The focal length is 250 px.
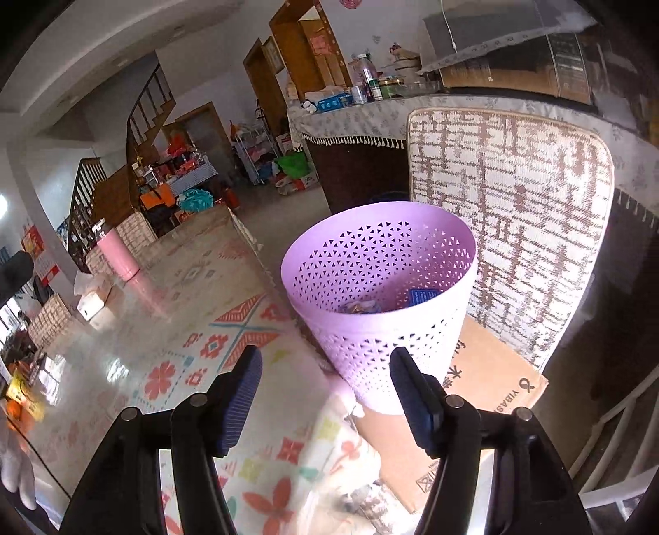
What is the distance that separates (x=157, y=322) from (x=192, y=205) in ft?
8.051

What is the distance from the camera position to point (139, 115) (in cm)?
300.2

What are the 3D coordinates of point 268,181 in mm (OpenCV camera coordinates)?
(-892, -1623, 3704)

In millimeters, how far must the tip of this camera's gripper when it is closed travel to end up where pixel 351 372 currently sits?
150

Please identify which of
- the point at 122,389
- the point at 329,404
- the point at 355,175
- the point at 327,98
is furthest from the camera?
the point at 355,175

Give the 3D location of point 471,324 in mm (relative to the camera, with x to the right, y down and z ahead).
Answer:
(280, 76, 423)

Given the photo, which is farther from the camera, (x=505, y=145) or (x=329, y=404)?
(x=505, y=145)

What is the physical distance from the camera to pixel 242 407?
8.4 cm

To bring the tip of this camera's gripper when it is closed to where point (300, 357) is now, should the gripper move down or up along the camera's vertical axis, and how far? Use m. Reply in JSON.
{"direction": "down", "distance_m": 0.026}

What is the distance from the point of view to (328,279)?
0.364 metres

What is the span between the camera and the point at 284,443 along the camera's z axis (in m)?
0.150

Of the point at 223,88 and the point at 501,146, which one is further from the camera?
the point at 223,88

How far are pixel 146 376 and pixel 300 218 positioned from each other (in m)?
2.177

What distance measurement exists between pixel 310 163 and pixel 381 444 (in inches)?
125.34

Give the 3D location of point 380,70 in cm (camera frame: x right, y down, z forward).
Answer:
(35.2, -135.1, 114.6)

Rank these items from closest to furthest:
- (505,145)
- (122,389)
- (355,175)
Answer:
(122,389), (505,145), (355,175)

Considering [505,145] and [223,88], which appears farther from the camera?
[223,88]

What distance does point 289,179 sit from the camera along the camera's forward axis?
9.799 feet

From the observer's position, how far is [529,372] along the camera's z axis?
30.5cm

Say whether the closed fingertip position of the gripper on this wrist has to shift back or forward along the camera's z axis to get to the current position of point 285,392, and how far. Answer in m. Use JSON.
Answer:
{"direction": "forward", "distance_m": 0.054}

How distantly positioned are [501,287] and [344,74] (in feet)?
6.358

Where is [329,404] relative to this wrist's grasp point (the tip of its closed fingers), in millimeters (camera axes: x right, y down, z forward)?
(2, 51, 41)

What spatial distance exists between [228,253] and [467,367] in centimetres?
45.2

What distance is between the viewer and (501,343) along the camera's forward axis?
0.366 m

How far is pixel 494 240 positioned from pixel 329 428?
413mm

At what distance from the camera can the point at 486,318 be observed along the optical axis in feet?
1.495

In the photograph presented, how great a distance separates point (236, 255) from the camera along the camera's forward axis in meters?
0.394
